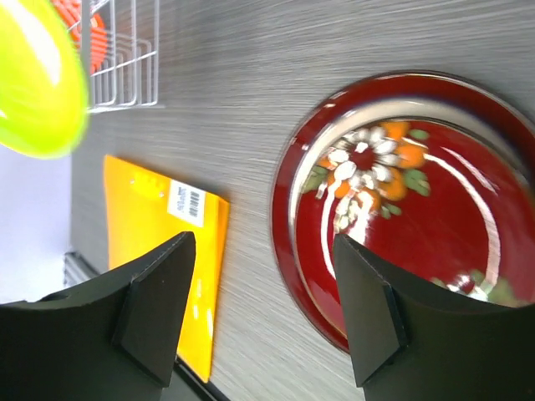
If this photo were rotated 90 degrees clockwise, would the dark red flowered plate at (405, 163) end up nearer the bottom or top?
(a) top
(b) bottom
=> (b) bottom
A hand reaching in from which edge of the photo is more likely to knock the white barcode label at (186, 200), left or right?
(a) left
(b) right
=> (a) left
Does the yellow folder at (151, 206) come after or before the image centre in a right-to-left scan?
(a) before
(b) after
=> (b) after
